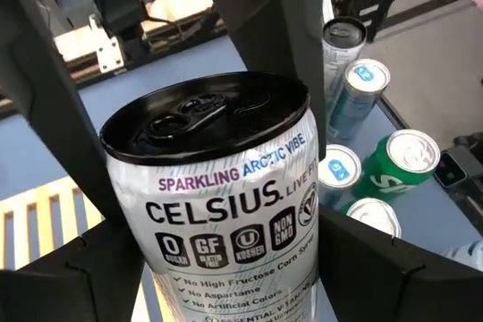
Prompt: In the picture, if the pull-tab lid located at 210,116 slid a little to the left, would the sideways gap between the pull-tab lid and the white can located at 343,29 widen?
A) no
B) yes
Response: B

Prompt: Which edge should a side-to-side scan start from, left or right, if the white can located at 343,29 is meant to come after the pull-tab lid?
A) right
B) left
Response: B

Prompt: Which way should the white-and-blue can located at 339,165 slide to get farther from the centre of the photo, right or left?
A) right
B) left
Response: A

Prompt: If the pull-tab lid and the white-and-blue can located at 339,165 were towed in a line straight toward the camera, would the white-and-blue can located at 339,165 be in front?
A) no
B) yes
Response: A

